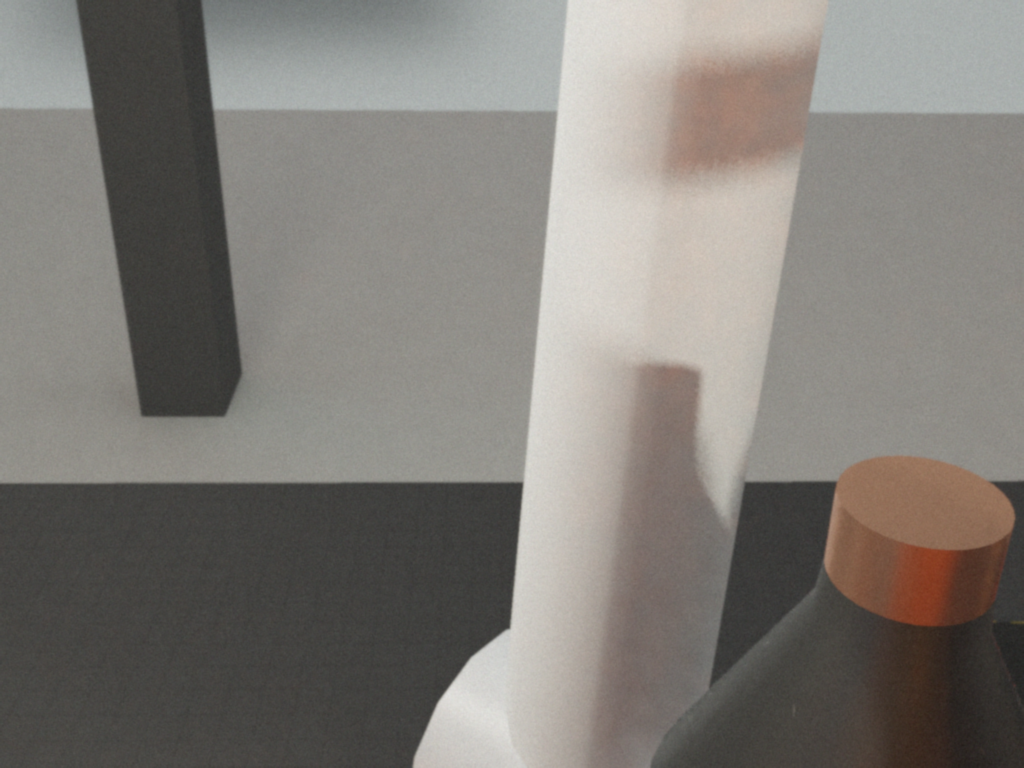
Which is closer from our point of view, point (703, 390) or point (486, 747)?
point (703, 390)

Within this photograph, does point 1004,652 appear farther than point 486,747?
Yes

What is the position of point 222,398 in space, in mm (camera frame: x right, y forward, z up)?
(-595, 2411, -30)

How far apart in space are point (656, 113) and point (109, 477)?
210.3 centimetres

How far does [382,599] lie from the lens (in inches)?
26.56

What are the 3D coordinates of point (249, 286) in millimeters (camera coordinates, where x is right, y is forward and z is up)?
(-681, 3045, 253)

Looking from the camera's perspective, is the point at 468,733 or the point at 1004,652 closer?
the point at 468,733

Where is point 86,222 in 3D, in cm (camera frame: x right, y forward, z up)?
(-125.3, 345.6, 47.6)

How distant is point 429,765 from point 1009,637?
1.239ft

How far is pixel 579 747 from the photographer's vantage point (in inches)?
14.70

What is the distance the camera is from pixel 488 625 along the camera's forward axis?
2.150ft

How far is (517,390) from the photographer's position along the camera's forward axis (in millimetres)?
2553

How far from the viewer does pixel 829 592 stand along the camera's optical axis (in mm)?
212

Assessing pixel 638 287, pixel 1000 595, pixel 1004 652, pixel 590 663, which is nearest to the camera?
pixel 638 287

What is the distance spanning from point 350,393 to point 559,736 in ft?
7.182

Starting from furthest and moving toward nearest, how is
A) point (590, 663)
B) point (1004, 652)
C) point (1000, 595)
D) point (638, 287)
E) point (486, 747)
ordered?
1. point (1000, 595)
2. point (1004, 652)
3. point (486, 747)
4. point (590, 663)
5. point (638, 287)

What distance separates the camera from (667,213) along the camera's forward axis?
30.4 centimetres

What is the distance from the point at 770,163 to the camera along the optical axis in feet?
1.000

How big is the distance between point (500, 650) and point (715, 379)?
0.501ft

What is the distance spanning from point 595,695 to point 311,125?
4.256 m

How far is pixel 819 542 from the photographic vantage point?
0.729m

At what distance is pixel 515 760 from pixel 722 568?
0.099 m

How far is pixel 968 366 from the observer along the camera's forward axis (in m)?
2.678
